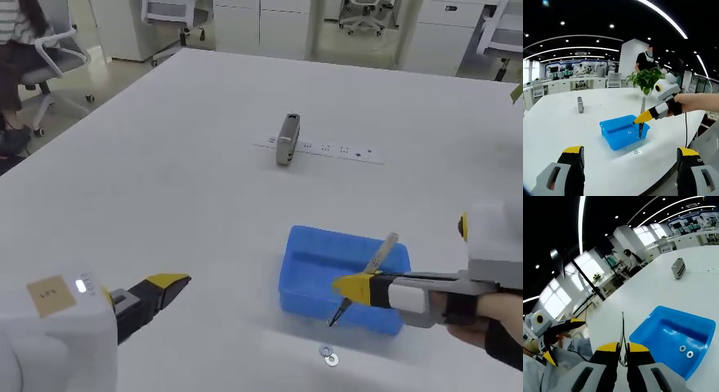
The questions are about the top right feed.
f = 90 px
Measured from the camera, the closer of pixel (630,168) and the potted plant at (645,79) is pixel (630,168).
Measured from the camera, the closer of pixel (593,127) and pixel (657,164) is pixel (657,164).
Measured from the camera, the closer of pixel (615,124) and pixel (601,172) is pixel (601,172).
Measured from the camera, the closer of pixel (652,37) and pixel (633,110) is pixel (633,110).
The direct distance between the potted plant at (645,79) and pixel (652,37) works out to 2974 millimetres.
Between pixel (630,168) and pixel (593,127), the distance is 246 millimetres.
